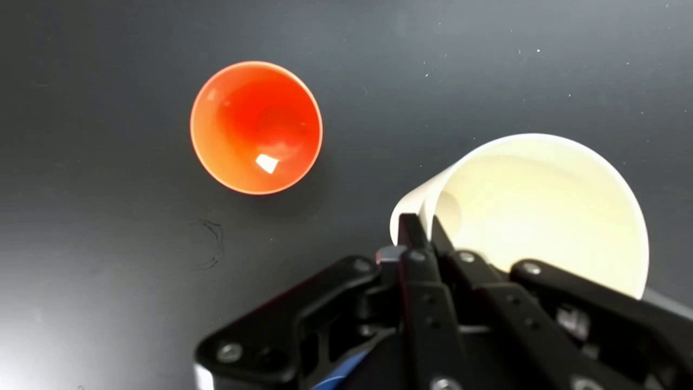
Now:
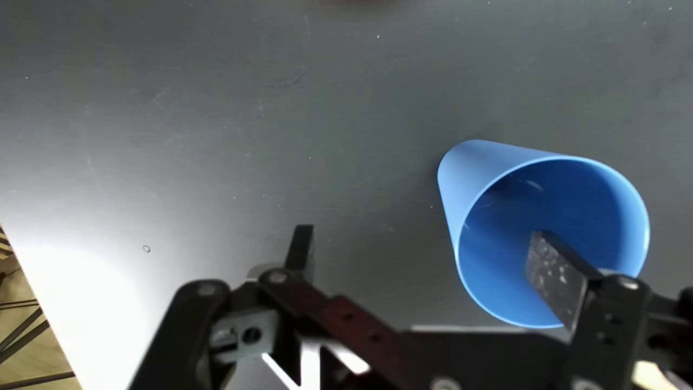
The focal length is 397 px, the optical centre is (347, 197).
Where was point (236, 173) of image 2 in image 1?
[159, 330]
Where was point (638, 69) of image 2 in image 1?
hidden
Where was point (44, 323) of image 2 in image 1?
out of view
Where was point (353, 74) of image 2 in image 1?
[252, 262]
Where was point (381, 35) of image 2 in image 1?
[272, 237]
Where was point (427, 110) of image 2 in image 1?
hidden
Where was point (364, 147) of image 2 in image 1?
hidden
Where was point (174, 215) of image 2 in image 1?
[104, 362]
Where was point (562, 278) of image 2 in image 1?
on the gripper
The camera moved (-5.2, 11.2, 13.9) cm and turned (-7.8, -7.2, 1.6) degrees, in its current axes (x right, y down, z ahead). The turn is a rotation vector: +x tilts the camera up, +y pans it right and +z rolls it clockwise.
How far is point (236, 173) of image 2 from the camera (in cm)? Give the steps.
In image 1: (159, 330)
Lens distortion: small
With the camera's turn undone = (159, 330) rotated by (7.8, 7.2, -1.6) degrees = (225, 271)
Disparity in y = 271 - 173 = 98 px
Pixels from centre = 271 - 197 = 74 px
Depth = (focal length * move down - pixels from centre * move ahead) / disparity = (397 * 11.2 - 74 * 13.9) / 98 = (4446.4 - 1028.6) / 98 = 3417.8 / 98 = 34.9 cm
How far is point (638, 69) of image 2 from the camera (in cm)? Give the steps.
In image 1: hidden, so can't triangulate
Estimated depth ≈ 30.4 cm
